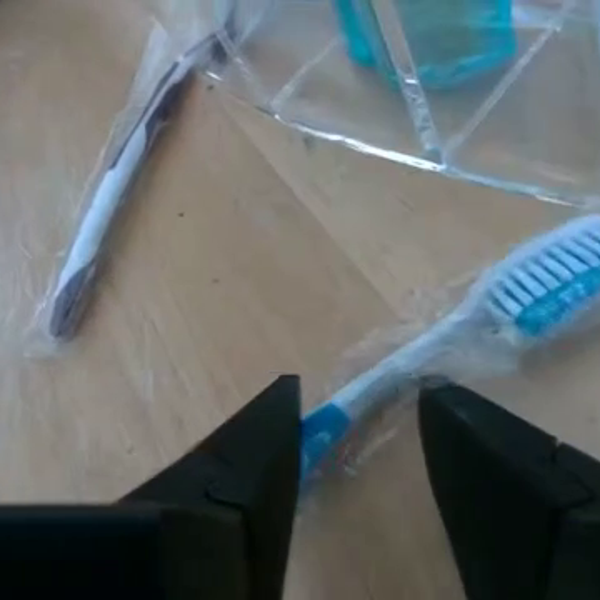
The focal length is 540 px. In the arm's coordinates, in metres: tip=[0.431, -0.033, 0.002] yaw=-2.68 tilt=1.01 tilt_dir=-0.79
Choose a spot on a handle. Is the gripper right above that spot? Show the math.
Handle: at (330, 429)
Where the gripper would land: (361, 396)
Gap right in the picture ≈ -0.006 m
Gap up in the picture ≈ -0.007 m
Picture right, in the arm's axes = (cos(yaw), sin(yaw)) = (cos(-2.68), sin(-2.68)) = (-0.895, -0.445)
Picture up, in the arm's axes = (-sin(yaw), cos(yaw)) = (0.445, -0.895)
Move = gap right × picture right + gap up × picture up = -0.006 × (-0.895, -0.445) + (-0.007) × (0.445, -0.895) = (0.002, 0.009) m
New position = tip + move = (0.431, -0.033) + (0.002, 0.009) = (0.433, -0.024) m
Length of the move = √(0.002² + 0.009²) = 0.009 m
Lined up (within 0.02 m)? 0.009 < 0.02, so yes
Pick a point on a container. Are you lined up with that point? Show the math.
Container: at (524, 100)
Where the gripper would land: (361, 396)
Gap right in the picture ≈ 0.047 m
Gap up in the picture ≈ 0.072 m
Picture right, in the arm's axes = (cos(yaw), sin(yaw)) = (cos(-2.68), sin(-2.68)) = (-0.895, -0.445)
Picture up, in the arm's axes = (-sin(yaw), cos(yaw)) = (0.445, -0.895)
Move = gap right × picture right + gap up × picture up = 0.047 × (-0.895, -0.445) + 0.072 × (0.445, -0.895) = (-0.010, -0.085) m
New position = tip + move = (0.431, -0.033) + (-0.010, -0.085) = (0.421, -0.118) m
Length of the move = √((-0.010)² + (-0.085)²) = 0.086 m
Lined up (within 0.02 m)? 0.086 ≥ 0.02, so no
